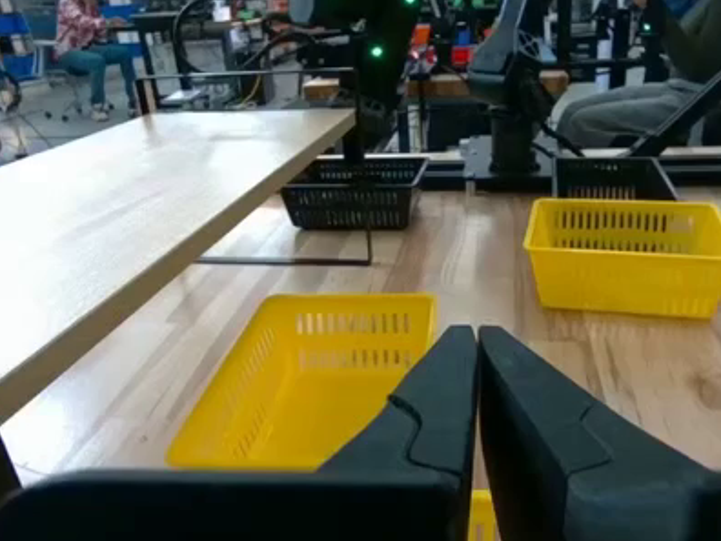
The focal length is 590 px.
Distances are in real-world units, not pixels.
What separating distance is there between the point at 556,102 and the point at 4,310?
65.3cm

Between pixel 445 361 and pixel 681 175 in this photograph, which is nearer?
pixel 445 361

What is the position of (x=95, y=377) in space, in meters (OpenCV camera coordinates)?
(-0.191, 0.078, 0.455)

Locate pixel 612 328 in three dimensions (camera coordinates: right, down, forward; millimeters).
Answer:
(193, 45, 432)

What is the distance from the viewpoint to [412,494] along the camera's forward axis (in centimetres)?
3.4

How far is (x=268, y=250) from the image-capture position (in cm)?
63.8

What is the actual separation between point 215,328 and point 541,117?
1.522ft

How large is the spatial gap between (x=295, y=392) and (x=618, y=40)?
0.581 meters

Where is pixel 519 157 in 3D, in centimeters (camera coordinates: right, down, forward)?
(20.2, -14.3, 72.6)

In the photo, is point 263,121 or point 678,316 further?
point 263,121

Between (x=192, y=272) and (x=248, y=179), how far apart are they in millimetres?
281

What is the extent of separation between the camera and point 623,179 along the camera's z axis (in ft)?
2.214

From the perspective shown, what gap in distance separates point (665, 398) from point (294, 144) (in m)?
0.301

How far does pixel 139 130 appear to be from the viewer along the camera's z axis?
19.94 inches

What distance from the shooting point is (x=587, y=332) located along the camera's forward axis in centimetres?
43.2

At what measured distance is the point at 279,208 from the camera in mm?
760

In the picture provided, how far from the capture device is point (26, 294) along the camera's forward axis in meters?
0.234

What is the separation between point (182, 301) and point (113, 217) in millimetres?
251

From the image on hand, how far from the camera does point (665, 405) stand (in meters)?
0.352

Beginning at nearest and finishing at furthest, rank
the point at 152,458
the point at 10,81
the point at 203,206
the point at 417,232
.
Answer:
the point at 203,206 → the point at 152,458 → the point at 417,232 → the point at 10,81

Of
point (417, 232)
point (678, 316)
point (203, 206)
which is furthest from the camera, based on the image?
point (417, 232)

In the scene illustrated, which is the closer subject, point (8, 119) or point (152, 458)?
point (152, 458)

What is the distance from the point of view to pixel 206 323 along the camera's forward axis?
51.3 cm
